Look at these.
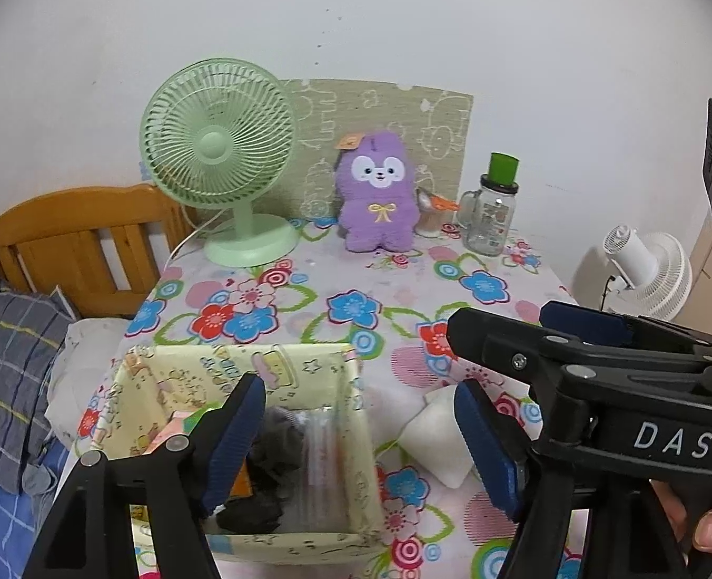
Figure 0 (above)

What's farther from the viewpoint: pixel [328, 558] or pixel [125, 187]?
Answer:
Pixel [125, 187].
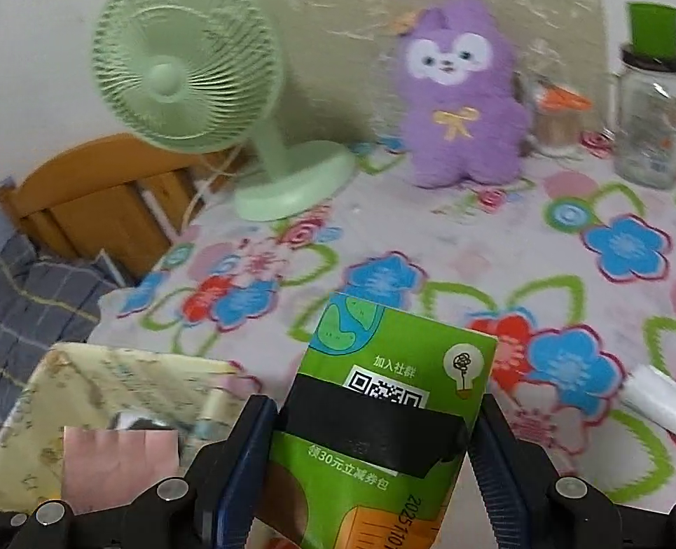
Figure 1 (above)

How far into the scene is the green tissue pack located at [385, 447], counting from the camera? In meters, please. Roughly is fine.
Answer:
0.10 meters.
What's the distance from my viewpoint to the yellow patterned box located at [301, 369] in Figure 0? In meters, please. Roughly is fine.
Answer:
0.25 meters.
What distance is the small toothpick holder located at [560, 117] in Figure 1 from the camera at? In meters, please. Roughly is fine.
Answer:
0.40 meters.
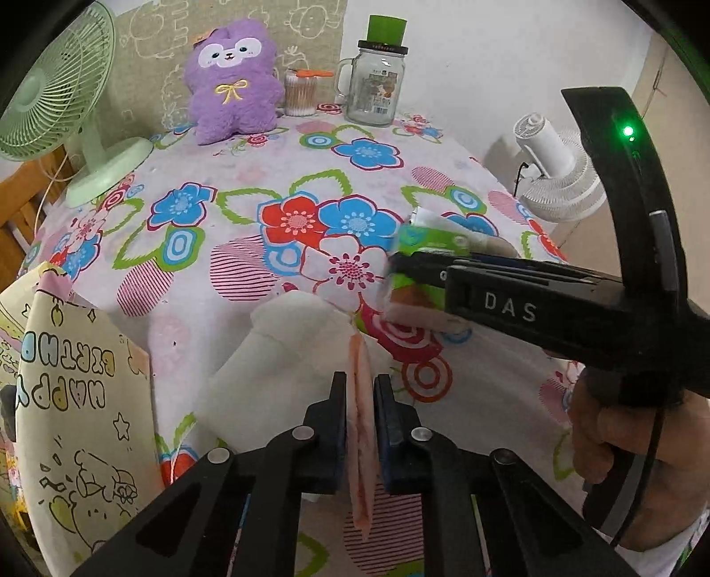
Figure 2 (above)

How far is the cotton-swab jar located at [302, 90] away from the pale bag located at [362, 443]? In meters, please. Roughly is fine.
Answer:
0.45 meters.
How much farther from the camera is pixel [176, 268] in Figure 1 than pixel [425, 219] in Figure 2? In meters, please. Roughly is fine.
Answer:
0.31 meters.
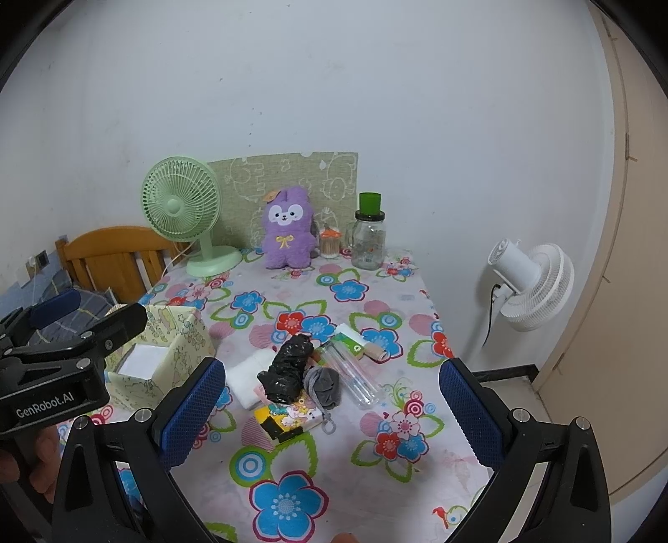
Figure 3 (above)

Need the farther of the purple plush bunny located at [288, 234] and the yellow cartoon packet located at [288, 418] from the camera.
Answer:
The purple plush bunny.
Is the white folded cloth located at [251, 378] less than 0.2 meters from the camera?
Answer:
No.
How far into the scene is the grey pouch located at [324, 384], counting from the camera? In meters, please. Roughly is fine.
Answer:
0.29 meters.
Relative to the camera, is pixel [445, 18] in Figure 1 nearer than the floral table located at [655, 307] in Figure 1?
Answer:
No.
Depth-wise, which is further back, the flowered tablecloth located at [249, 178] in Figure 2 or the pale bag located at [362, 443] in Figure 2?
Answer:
The flowered tablecloth.
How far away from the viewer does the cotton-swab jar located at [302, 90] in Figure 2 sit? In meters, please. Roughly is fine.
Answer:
0.31 meters.
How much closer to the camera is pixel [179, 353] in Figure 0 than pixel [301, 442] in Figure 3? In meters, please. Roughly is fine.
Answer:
0.04 meters.
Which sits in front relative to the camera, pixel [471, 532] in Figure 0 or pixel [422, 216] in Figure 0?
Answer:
Pixel [471, 532] in Figure 0.
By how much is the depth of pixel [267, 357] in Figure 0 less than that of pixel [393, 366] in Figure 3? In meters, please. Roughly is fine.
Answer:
0.13 meters.
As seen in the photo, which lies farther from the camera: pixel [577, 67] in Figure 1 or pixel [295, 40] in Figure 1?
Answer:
Pixel [295, 40] in Figure 1.
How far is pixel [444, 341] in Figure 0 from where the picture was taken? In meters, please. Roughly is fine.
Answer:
0.39 meters.
